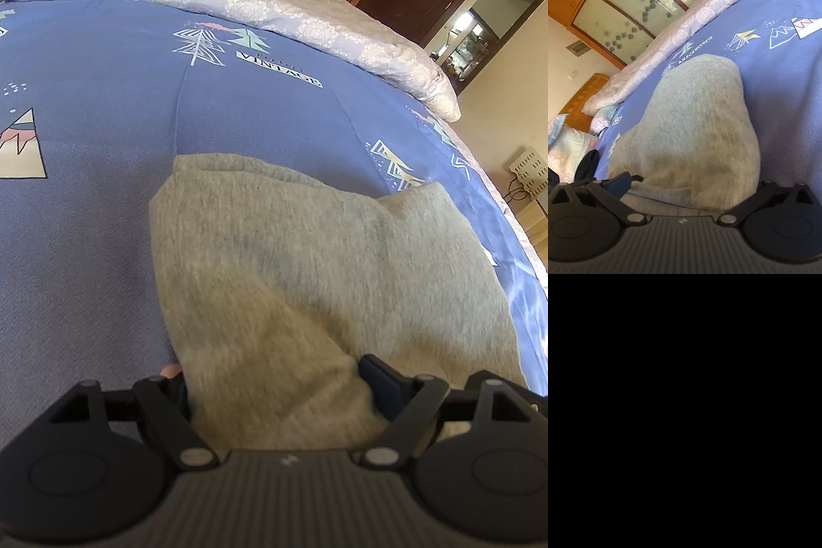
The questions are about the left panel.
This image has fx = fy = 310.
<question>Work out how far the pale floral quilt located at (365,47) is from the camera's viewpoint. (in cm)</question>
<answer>65.9</answer>
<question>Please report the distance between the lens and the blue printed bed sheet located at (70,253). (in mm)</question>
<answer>150</answer>
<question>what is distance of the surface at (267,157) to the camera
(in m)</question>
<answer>0.280</answer>
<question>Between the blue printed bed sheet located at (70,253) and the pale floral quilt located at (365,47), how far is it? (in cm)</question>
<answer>86.7</answer>
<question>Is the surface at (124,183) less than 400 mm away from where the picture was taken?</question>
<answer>yes</answer>
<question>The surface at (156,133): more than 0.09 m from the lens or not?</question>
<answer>yes</answer>
